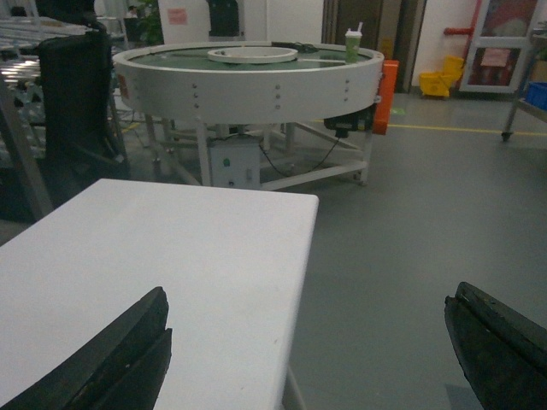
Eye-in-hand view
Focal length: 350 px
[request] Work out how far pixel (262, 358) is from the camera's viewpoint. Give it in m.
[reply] 0.380 m.
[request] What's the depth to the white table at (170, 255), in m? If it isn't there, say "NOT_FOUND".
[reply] 0.544 m.
